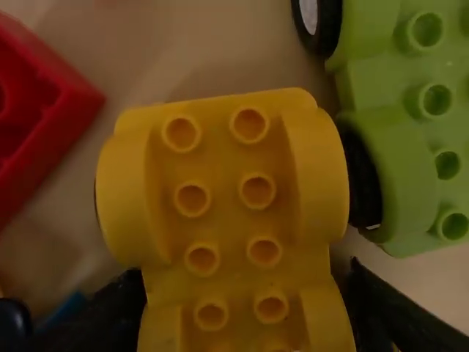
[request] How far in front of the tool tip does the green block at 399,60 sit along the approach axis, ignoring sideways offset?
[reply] 0.007 m
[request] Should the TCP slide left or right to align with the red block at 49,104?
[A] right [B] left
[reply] [B]
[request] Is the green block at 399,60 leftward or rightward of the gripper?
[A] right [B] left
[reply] [A]
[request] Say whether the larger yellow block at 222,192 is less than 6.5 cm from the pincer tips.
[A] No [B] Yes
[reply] [B]
